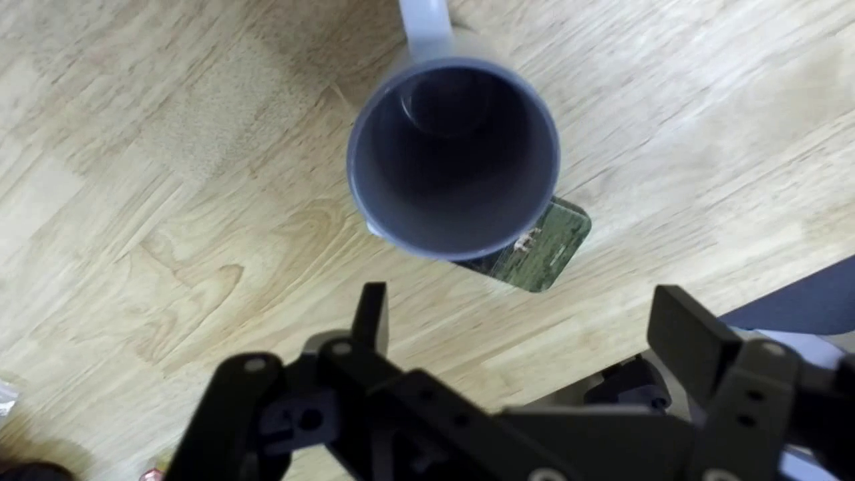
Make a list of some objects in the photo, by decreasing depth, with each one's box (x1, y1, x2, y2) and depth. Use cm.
- clear plastic wrapper: [0, 379, 19, 428]; 45.7 cm
- green coaster: [456, 196, 592, 293]; 36.1 cm

